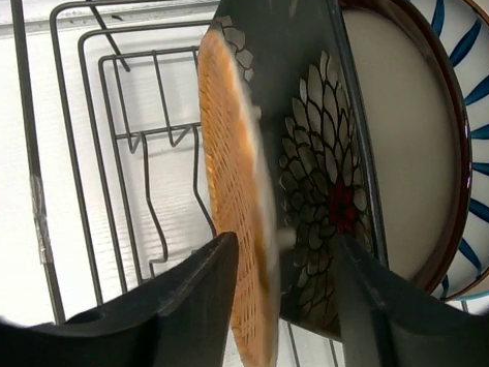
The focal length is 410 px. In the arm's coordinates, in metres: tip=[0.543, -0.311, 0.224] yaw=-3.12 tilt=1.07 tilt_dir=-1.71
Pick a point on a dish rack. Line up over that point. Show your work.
Dish rack: at (131, 136)
Spot straight below the gripper: (232, 251)
Error right in the image ≈ -0.082 m
Error up in the image ≈ 0.090 m
Image right, in the arm's axes = (cos(yaw), sin(yaw)) = (cos(-3.12), sin(-3.12)) = (-1.000, -0.022)
Image up, in the arm's axes = (-sin(yaw), cos(yaw)) = (0.022, -1.000)
Move = error right · image right + error up · image up = -0.082 · (-1.000, -0.022) + 0.090 · (0.022, -1.000) = (0.084, -0.088) m
Target = tip + move = (0.543, -0.311) + (0.084, -0.088) = (0.627, -0.399) m
Length of the move = √(0.084² + (-0.088)²) = 0.122 m
Lined up to begin with (within 0.02 m)? 0.122 ≥ 0.02, so no
